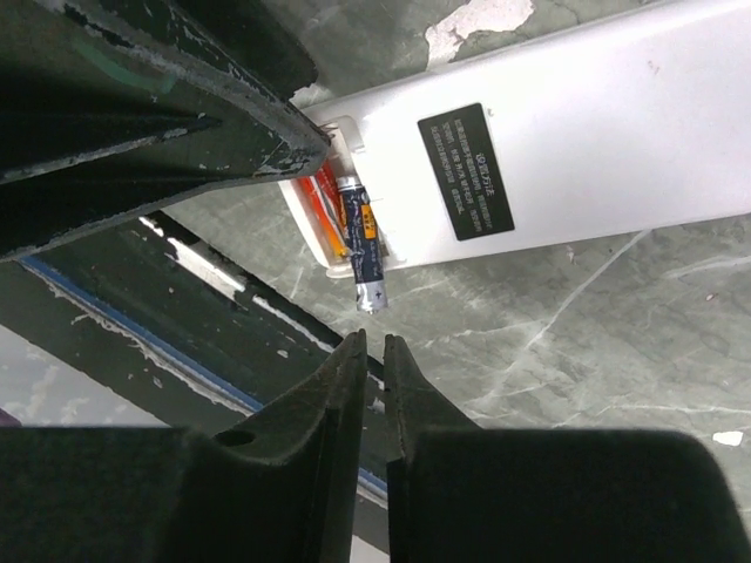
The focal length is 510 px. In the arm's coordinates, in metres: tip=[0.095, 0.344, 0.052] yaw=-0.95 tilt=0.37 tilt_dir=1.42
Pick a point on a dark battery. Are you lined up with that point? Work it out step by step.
Dark battery: pixel (364, 253)
Spot straight below the gripper: (388, 311)
Gap right in the image ≈ -0.008 m
Gap up in the image ≈ 0.018 m
Image right, in the arm's axes = (cos(yaw), sin(yaw)) = (cos(-0.95), sin(-0.95)) = (0.582, -0.813)
Image up, in the arm's axes = (-sin(yaw), cos(yaw)) = (0.813, 0.582)
Move = gap right × image right + gap up × image up = -0.008 × (0.582, -0.813) + 0.018 × (0.813, 0.582) = (0.010, 0.017) m
Target = tip + move = (0.095, 0.344) + (0.010, 0.017) = (0.105, 0.361) m
Distance to move = √(0.010² + 0.017²) = 0.01972 m
Lined up (within 0.02 m)? 0.01972 < 0.02, so yes
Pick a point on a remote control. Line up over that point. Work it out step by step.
Remote control: pixel (593, 130)
Spot straight below the gripper: (388, 311)
Gap right in the image ≈ 0.049 m
Gap up in the image ≈ 0.061 m
Image right, in the arm's axes = (cos(yaw), sin(yaw)) = (cos(-0.95), sin(-0.95)) = (0.582, -0.813)
Image up, in the arm's axes = (-sin(yaw), cos(yaw)) = (0.813, 0.582)
Move = gap right × image right + gap up × image up = 0.049 × (0.582, -0.813) + 0.061 × (0.813, 0.582) = (0.078, -0.004) m
Target = tip + move = (0.095, 0.344) + (0.078, -0.004) = (0.173, 0.340) m
Distance to move = √(0.078² + (-0.004)²) = 0.078 m
Lined up before the move (within 0.02 m)? 0.078 ≥ 0.02, so no
